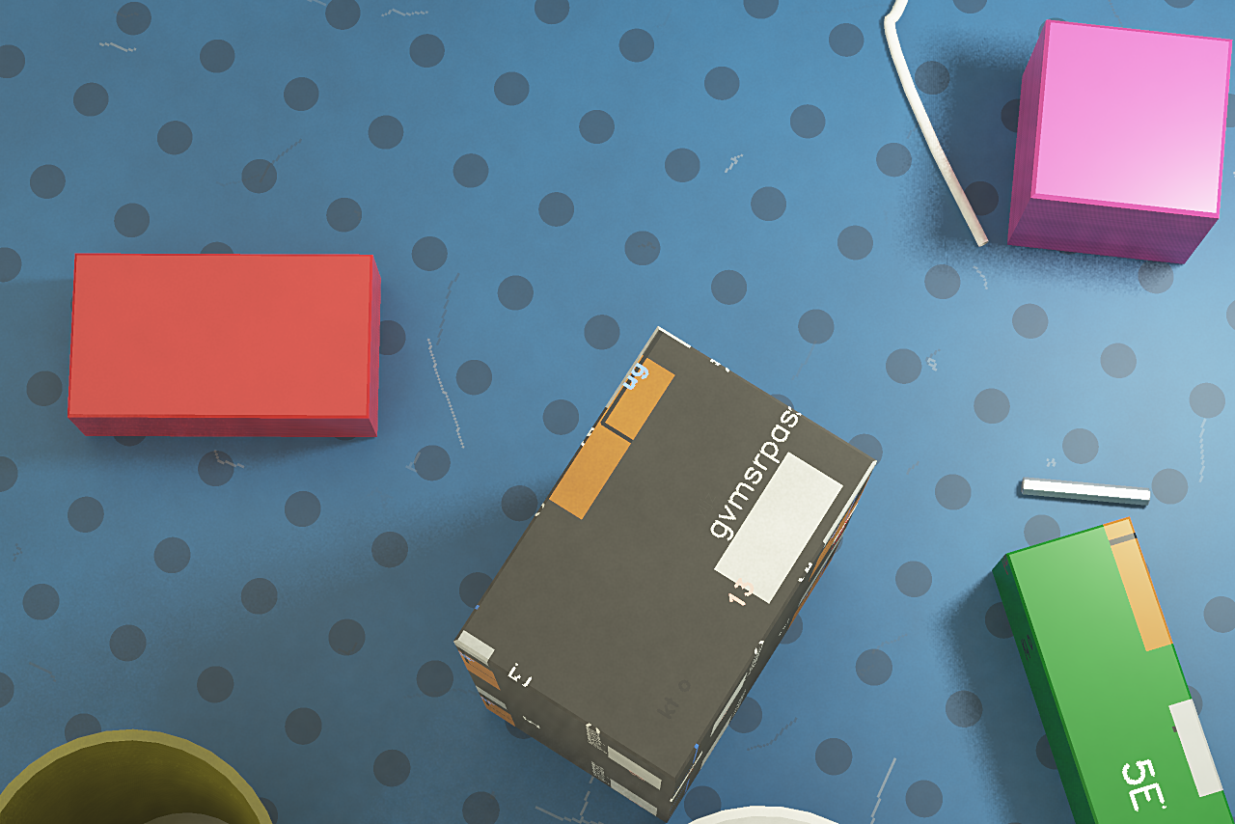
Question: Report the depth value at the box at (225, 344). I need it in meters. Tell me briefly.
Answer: About 0.868 meters.

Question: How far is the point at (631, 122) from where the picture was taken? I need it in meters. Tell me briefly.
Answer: 0.914 meters from the camera.

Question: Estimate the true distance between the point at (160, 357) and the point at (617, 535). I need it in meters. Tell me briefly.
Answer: roughly 0.212 meters

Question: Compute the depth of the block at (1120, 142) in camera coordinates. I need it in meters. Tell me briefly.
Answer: Somewhere near 0.853 meters.

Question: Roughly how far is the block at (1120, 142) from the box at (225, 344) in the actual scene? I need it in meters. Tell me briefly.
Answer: Approximately 0.279 meters.

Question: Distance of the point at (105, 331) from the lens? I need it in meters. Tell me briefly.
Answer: Estimated at 0.869 meters.

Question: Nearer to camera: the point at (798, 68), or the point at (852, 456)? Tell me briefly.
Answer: The point at (852, 456), by the look of it.

